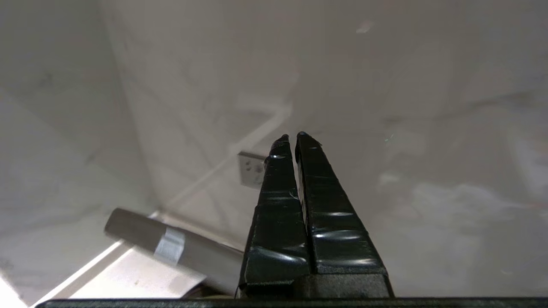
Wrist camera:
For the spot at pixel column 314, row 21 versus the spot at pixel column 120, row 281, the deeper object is the spot at pixel column 120, row 281.
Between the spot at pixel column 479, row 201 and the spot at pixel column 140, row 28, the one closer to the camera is the spot at pixel column 479, row 201.
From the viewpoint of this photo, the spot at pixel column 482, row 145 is 41.5 cm away.
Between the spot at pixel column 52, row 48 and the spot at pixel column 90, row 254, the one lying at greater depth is the spot at pixel column 90, row 254.
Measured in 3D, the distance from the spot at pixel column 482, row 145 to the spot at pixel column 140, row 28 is 74.3 cm.
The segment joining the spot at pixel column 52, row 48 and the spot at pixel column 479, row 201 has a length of 89.4 cm.
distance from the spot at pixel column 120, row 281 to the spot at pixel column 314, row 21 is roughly 78.1 cm
